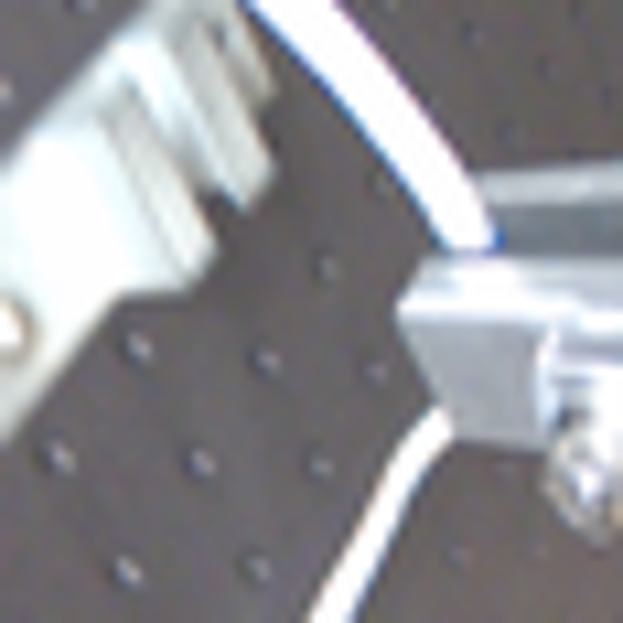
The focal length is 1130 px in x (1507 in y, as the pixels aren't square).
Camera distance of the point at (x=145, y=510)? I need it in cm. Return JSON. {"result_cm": 24.3}
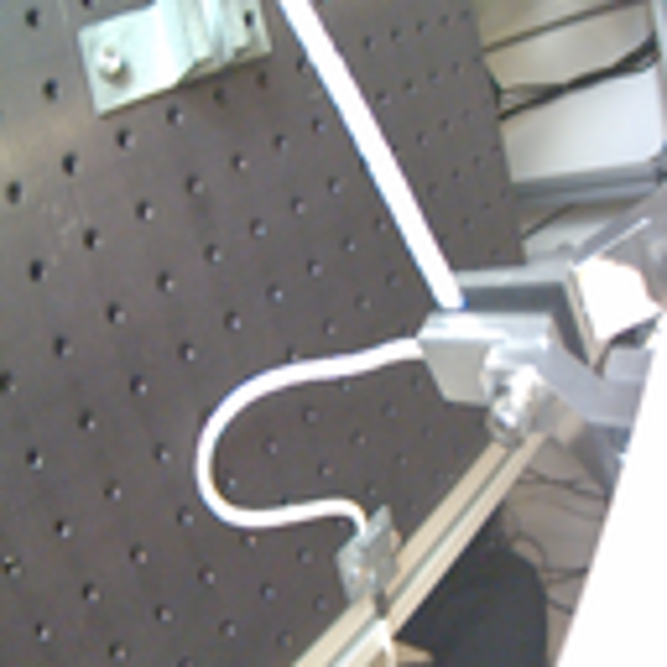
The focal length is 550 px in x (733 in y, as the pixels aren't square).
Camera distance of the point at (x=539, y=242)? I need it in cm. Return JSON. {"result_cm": 98.1}
